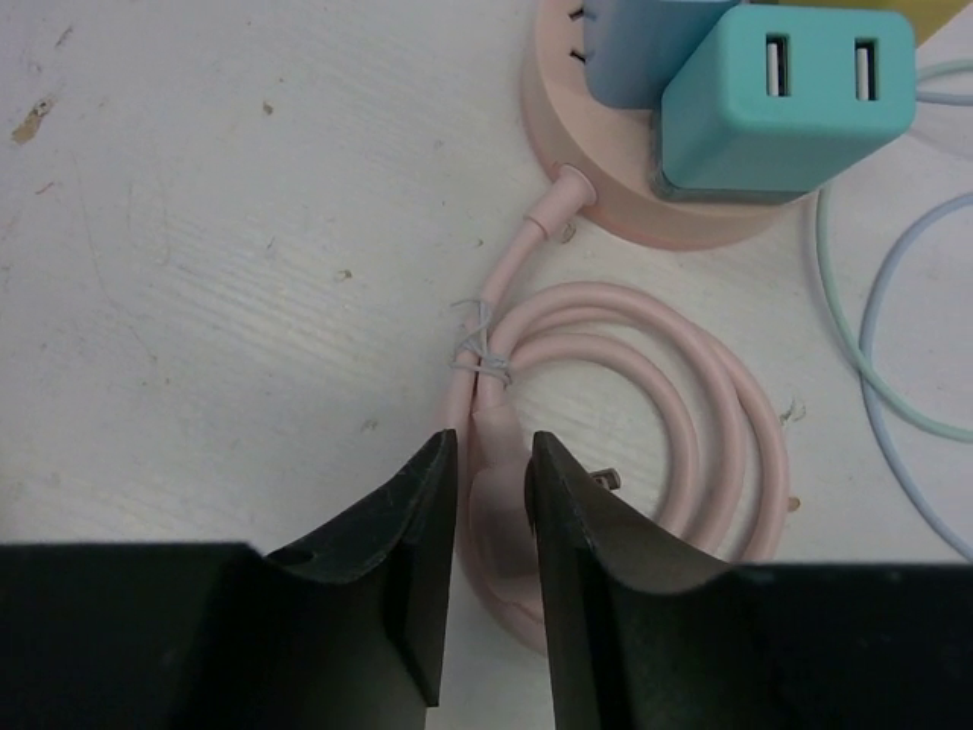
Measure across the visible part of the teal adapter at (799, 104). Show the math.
True span: about 5.0 cm
Edge pixels: (662, 101), (914, 107)
Span in the image = sqrt((914 - 662)^2 + (107 - 101)^2) = 252 px
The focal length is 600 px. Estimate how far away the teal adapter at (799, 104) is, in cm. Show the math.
Distance from the camera = focal length * true span / span in the image = 600 * 5.0 / 252 = 11.9 cm
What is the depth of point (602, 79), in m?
0.150
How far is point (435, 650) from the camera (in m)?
0.107
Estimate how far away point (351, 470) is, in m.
0.173
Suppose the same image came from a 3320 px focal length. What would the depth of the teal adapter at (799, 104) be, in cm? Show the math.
Distance from the camera = focal length * true span / span in the image = 3320 * 5.0 / 252 = 65.9 cm
